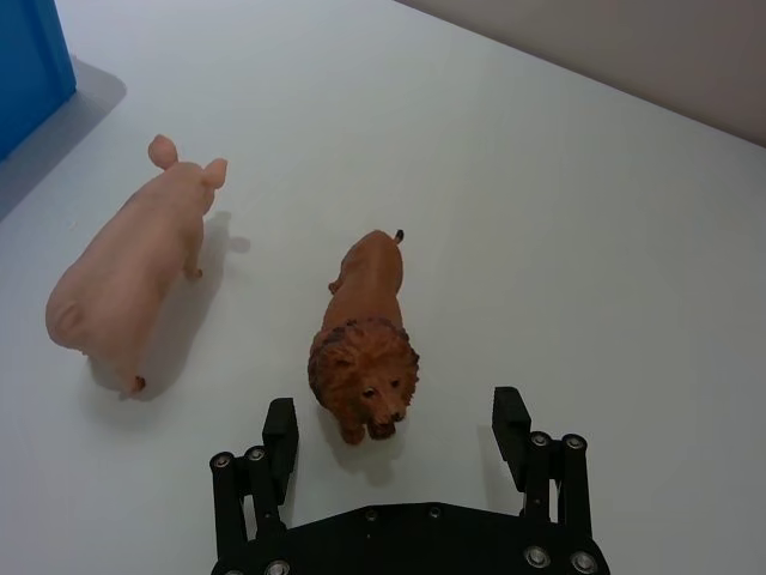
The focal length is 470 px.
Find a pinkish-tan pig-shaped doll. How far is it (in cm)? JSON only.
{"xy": [104, 302], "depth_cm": 13.7}
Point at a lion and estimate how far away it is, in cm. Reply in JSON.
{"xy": [363, 362], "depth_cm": 14.0}
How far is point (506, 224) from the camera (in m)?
0.264
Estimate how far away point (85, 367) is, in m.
0.169
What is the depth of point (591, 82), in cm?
38.6
